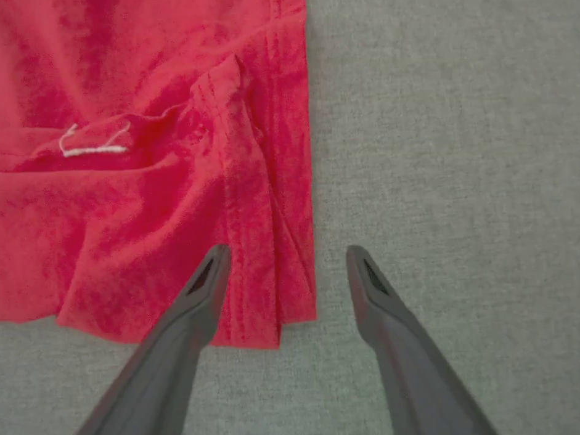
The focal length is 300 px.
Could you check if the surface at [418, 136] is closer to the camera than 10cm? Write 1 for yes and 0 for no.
0
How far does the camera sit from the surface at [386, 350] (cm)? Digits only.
7.5
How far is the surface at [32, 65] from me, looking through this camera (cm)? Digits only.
13.6
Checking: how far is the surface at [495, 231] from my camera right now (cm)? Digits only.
12.6
